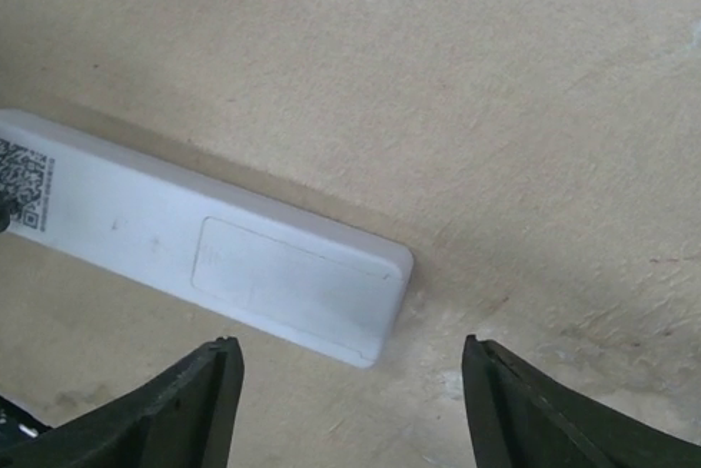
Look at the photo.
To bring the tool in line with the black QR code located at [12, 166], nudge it left.
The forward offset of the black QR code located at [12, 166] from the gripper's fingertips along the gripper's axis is 6.6 cm.
